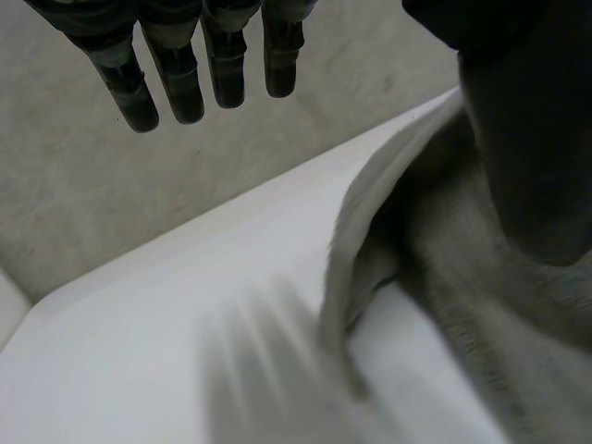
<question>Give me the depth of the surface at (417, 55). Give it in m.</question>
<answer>Looks like 0.749 m.</answer>
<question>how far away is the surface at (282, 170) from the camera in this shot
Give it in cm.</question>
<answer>Maybe 71.1 cm.</answer>
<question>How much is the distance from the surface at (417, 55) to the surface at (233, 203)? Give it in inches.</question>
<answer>About 19.2 in.</answer>
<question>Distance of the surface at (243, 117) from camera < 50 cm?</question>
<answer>No.</answer>
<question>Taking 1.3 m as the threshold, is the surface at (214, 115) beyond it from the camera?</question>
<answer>No.</answer>
